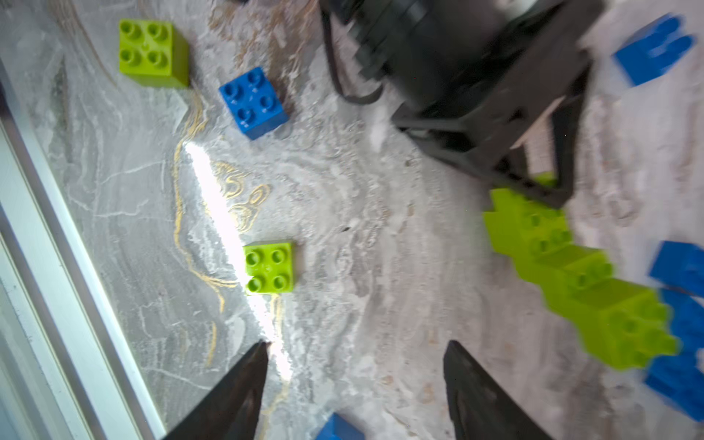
> If the blue brick near <248, 94> shifted slightly left in the frame, would the horizontal distance between the blue brick near <248, 94> and the stepped lime green lego assembly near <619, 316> shrink?
No.
> If a tape measure were stretched from the green lego brick near <152, 55> to the stepped lime green lego assembly, which way would it unroll in the image, right or left?
Right.
> If this photo were cropped to just its left half, would most of the green lego brick near <152, 55> survive the crop?
Yes.
